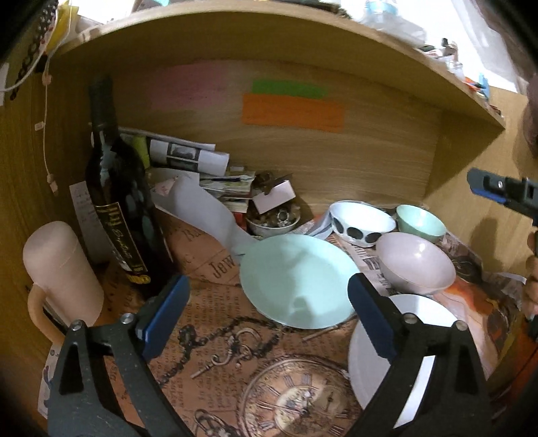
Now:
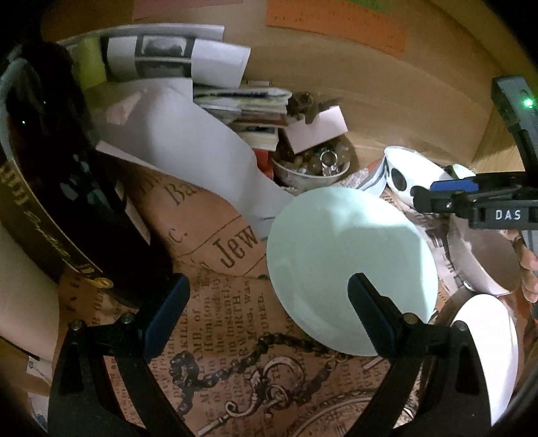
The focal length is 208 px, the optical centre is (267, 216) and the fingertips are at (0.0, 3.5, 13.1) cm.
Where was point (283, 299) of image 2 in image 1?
[251, 299]
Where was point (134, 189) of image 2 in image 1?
[166, 231]
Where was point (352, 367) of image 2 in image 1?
[294, 338]
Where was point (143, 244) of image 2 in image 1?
[169, 261]
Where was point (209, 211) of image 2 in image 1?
[207, 246]
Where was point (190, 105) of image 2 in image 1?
[198, 187]
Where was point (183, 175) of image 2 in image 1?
[194, 225]
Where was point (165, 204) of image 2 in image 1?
[182, 241]
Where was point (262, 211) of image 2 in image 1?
[238, 249]
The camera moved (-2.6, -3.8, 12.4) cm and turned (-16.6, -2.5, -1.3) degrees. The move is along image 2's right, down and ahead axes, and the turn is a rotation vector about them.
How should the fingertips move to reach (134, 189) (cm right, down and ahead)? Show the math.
Match in image 1: (166, 231)
Lens distortion: too large to triangulate
Estimated depth ≈ 13.0 cm
Right of the camera ≈ -9.8 cm
Down from the camera ≈ -2.1 cm
From the fingertips = (right, down, depth) - fingertips = (-9.8, -2.1, 13.0) - (0.0, 3.5, 13.1) = (-9.8, -5.6, -0.1) cm
Is that point where the fingertips would close? no
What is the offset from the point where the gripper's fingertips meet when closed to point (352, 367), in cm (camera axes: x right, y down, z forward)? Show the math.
Match in image 1: (294, 338)
Lens distortion: too large to triangulate
Estimated depth ≈ 11.8 cm
Right of the camera ≈ 6.5 cm
Down from the camera ≈ 11.5 cm
From the fingertips = (right, down, depth) - fingertips = (6.5, 11.5, 11.8) - (0.0, 3.5, 13.1) = (6.5, 8.0, -1.3) cm
Is that point where the fingertips would close? no
